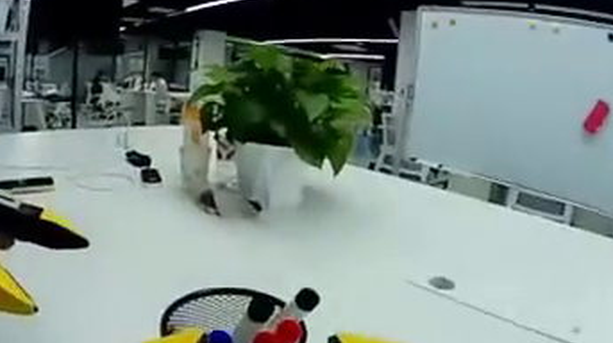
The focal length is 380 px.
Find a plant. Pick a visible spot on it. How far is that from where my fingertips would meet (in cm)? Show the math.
Where the fingertips would meet: pixel (286, 318), depth ≈ 12.8 cm
Plant: pixel (276, 97), depth ≈ 69.3 cm
Forward = object depth - fingertip depth = 69.3 - 12.8 = 56.5 cm
Right of the fingertips ≈ 2.8 cm
Down from the fingertips ≈ -18.1 cm
Distance = √(forward² + right² + down²) = √(56.5² + 2.8² + (-18.1)²) = 59.4 cm
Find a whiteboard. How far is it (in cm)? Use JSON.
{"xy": [506, 83], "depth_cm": 109.1}
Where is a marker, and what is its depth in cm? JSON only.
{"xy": [260, 309], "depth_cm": 19.0}
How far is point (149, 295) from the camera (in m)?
0.419
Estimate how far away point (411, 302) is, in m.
0.429
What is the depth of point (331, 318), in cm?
39.6
